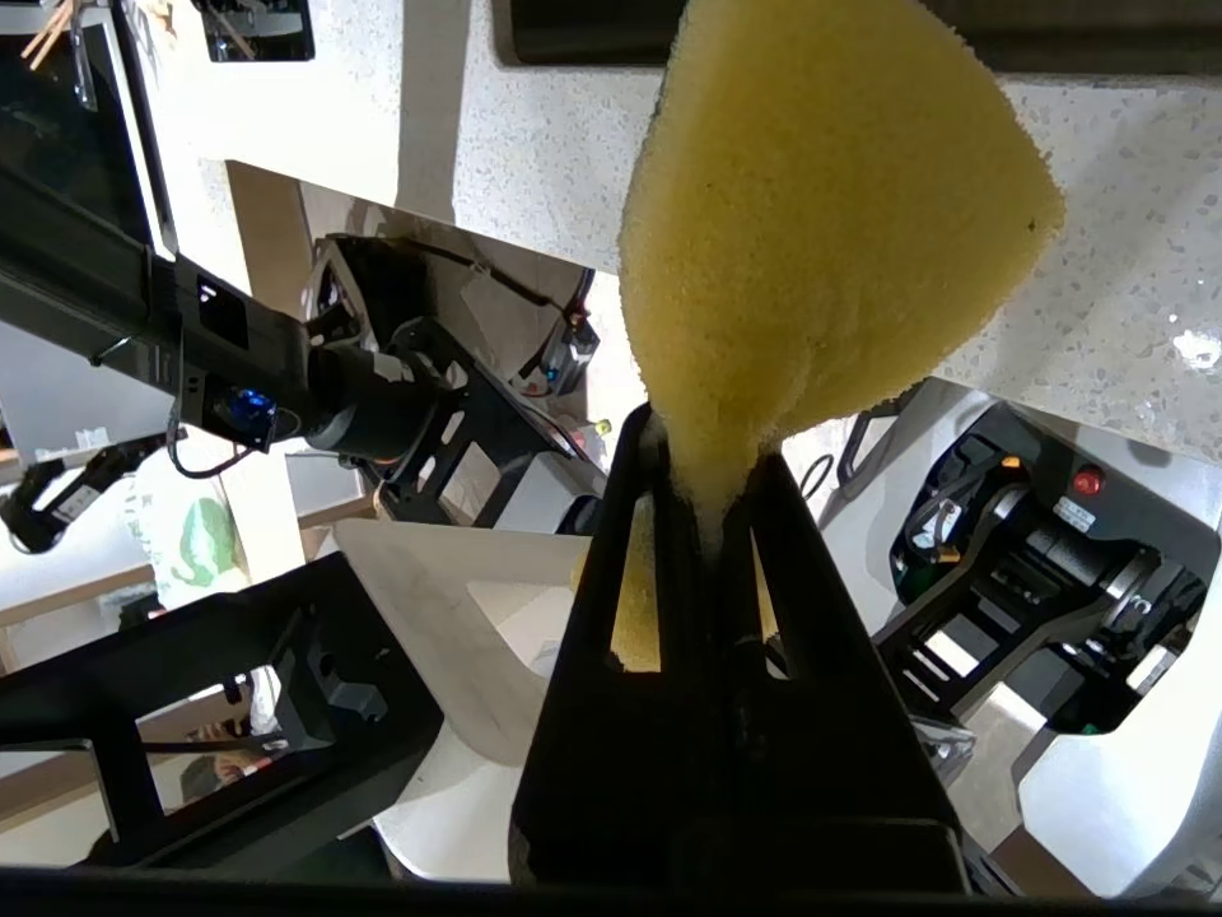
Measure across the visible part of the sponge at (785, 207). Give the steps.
Real size ≈ 5.2 cm
Opposite edges: (629, 338), (972, 51)
Size in the image = √((972 - 629)² + (338 - 51)²) = 447 px
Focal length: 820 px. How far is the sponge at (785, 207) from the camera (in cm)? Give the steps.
Depth = focal length · real size / size in the image = 820 · 5.2 / 447 = 9.5 cm
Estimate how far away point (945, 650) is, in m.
0.889
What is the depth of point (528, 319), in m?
1.829
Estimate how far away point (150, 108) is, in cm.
113.6
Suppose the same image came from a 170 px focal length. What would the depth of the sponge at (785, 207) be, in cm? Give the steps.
Depth = focal length · real size / size in the image = 170 · 5.2 / 447 = 2.0 cm
